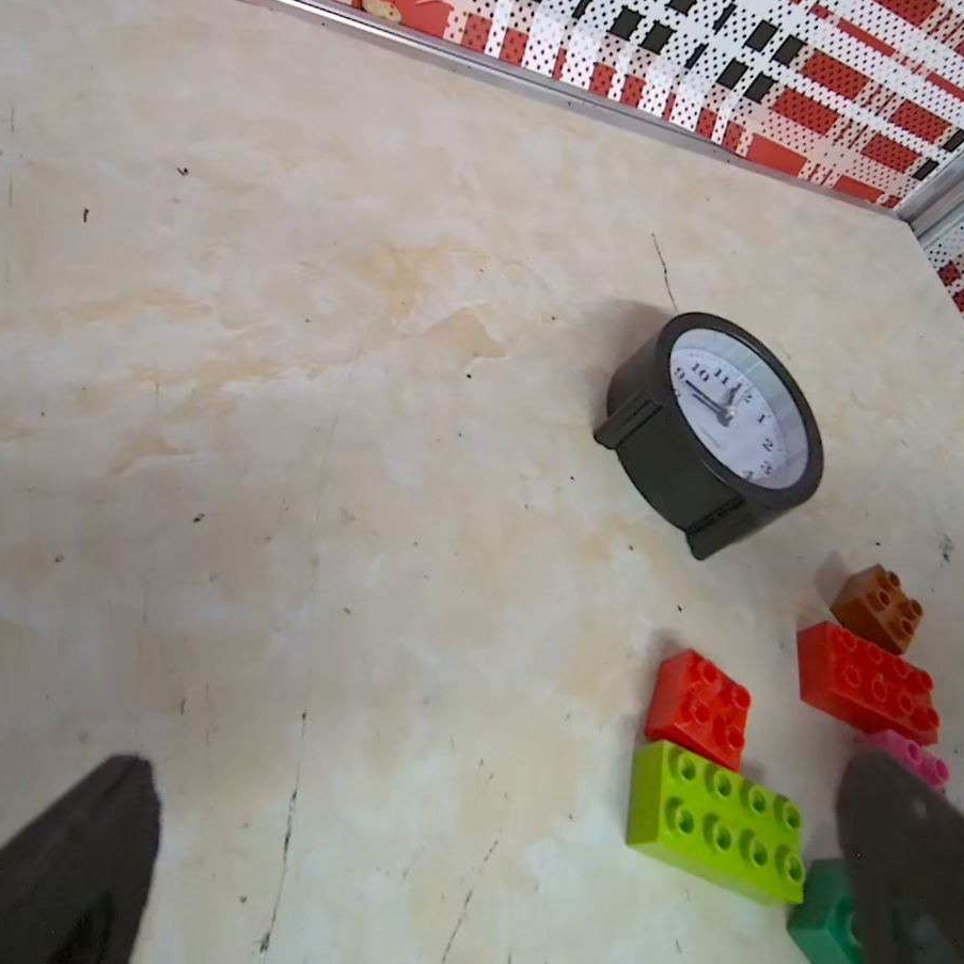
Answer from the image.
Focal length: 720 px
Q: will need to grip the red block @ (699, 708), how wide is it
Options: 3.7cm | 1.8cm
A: 3.7cm
